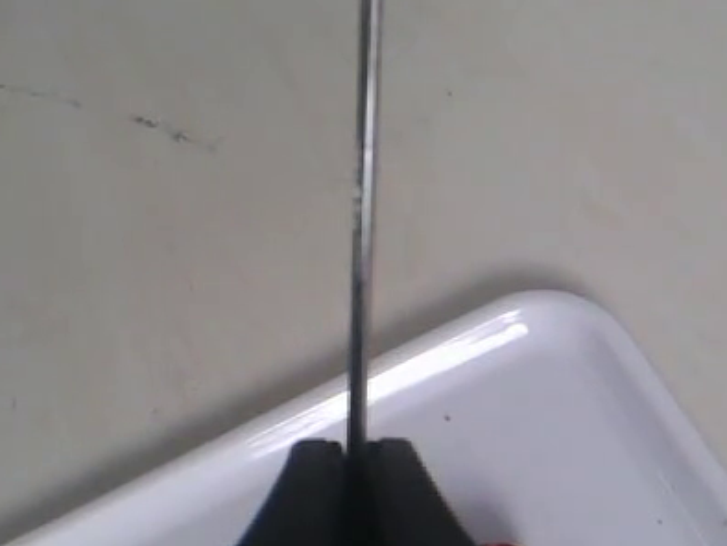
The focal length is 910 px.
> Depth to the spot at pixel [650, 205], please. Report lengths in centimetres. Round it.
About 32 centimetres
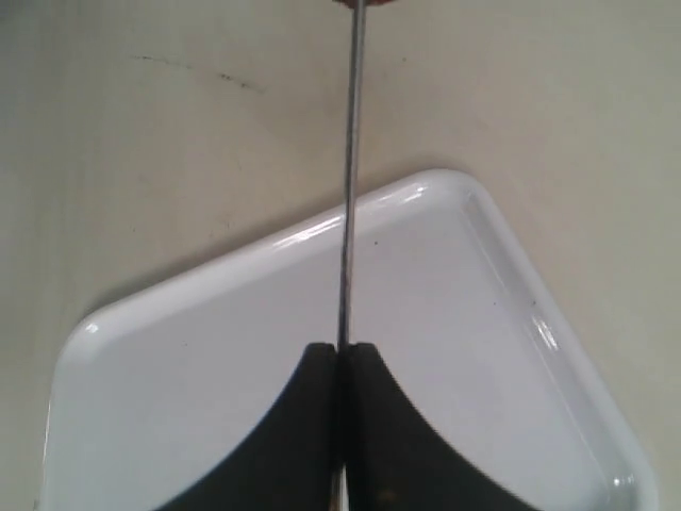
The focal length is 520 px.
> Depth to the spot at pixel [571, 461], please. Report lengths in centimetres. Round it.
About 20 centimetres
